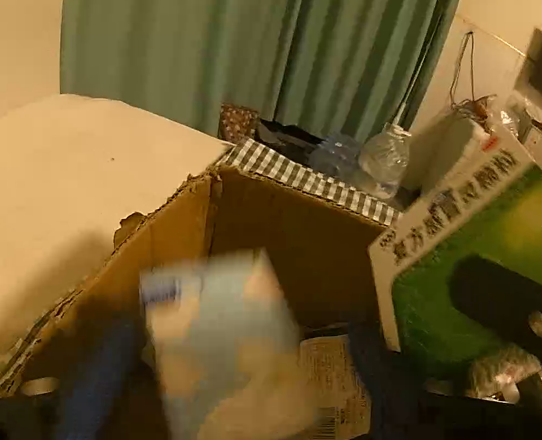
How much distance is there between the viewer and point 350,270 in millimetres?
258

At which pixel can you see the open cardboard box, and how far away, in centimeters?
(285, 228), 25.6 centimeters

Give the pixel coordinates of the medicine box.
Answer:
(474, 231)

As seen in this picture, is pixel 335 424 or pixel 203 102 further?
pixel 203 102

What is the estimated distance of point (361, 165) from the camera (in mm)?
1561

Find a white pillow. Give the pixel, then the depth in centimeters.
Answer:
(61, 184), 37.7 centimeters

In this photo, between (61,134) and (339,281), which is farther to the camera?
(61,134)

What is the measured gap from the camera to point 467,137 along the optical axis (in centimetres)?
141.4

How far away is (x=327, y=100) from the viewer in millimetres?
1976

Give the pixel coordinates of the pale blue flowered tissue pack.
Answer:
(225, 348)

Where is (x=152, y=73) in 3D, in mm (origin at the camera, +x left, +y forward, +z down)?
(351, 911, -448)

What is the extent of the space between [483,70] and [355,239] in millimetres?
1922

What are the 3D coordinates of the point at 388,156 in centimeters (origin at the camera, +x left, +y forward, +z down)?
(-54.2, 147.2, -29.0)

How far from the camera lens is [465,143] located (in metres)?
1.428

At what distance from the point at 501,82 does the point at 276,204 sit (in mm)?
1979

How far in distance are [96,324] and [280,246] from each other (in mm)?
152

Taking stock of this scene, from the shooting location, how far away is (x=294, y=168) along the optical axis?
50.5cm

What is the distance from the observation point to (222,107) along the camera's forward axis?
1585mm

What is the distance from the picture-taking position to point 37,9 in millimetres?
388

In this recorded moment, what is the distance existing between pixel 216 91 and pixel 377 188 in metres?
0.854

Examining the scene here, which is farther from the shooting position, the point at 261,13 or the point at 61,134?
the point at 261,13
